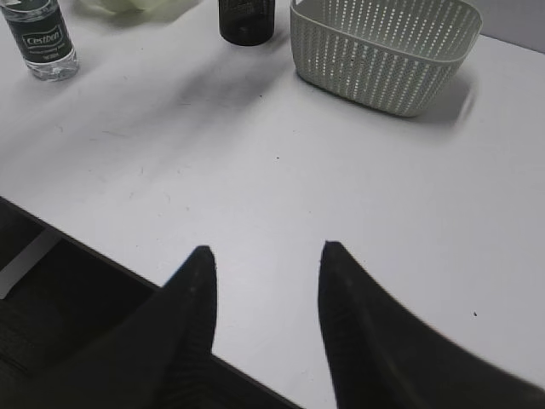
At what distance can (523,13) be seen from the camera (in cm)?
58.4

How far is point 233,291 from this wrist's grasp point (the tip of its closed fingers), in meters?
0.24

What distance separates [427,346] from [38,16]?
519 millimetres

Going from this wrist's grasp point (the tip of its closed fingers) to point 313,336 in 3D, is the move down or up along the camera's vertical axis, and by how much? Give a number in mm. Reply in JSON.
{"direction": "down", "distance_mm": 92}

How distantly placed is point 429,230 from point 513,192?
110 millimetres

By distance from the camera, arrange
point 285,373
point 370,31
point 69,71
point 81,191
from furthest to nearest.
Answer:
point 370,31, point 69,71, point 81,191, point 285,373

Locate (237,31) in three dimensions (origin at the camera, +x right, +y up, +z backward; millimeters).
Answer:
(-50, 213, -570)

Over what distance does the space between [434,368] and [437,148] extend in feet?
1.45

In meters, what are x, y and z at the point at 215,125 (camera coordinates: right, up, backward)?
(-0.067, 0.072, -0.478)

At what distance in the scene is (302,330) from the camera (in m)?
0.34

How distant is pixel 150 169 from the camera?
1.420 feet

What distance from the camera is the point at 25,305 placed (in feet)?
3.24

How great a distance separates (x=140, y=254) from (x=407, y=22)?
440 millimetres

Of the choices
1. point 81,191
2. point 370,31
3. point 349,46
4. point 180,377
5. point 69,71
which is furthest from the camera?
point 370,31

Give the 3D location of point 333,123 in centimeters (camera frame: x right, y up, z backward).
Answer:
(6.9, 7.7, -48.9)

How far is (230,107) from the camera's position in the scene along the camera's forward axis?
0.50 metres

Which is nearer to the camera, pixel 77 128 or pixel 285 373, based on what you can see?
pixel 285 373

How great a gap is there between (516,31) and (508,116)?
176 mm

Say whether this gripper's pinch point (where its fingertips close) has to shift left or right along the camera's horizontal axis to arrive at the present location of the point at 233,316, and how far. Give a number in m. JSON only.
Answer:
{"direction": "left", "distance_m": 0.032}

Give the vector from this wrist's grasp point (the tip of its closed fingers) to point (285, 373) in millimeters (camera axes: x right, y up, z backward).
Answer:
(10, -113, -194)

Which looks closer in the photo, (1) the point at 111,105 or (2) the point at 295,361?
(2) the point at 295,361

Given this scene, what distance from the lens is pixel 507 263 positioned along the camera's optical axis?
1.254 feet

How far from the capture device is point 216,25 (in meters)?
0.60

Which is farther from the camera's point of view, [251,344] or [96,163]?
[96,163]

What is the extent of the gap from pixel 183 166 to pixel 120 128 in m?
0.09

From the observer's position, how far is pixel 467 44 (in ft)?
1.58

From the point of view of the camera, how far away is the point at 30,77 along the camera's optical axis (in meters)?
0.51
